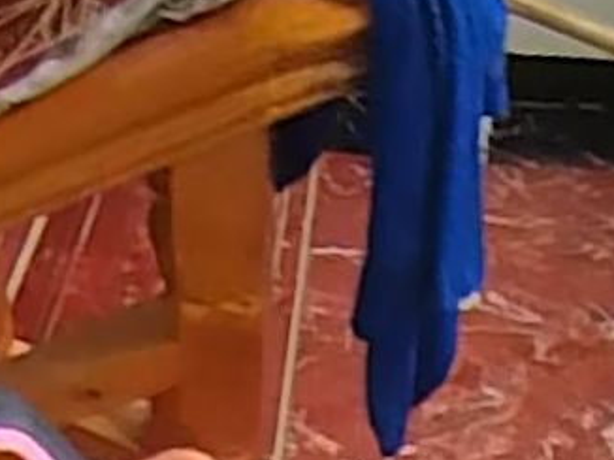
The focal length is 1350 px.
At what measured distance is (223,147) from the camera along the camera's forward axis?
754 mm

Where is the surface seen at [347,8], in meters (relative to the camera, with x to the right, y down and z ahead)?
(0.021, -0.117, 0.706)

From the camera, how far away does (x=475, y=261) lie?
775 millimetres

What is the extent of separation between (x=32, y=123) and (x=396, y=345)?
0.26m

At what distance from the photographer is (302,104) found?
0.73 meters

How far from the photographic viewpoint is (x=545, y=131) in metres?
2.14

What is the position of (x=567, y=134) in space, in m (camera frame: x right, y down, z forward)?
(0.418, -0.152, 2.141)

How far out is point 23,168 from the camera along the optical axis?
2.538ft

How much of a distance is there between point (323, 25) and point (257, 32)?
0.127 feet

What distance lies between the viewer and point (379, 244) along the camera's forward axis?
80.1 centimetres

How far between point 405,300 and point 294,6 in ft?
0.65

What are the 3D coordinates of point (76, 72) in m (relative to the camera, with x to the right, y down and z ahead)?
(-0.134, -0.091, 0.787)

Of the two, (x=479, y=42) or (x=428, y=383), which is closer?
(x=479, y=42)

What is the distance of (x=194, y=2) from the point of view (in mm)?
766

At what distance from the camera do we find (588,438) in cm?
161.1

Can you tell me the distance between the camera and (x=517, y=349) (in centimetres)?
174.0

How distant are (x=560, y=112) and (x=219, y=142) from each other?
56.76 inches

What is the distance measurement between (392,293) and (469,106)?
0.12m

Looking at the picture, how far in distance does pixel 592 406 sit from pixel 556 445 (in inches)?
3.29
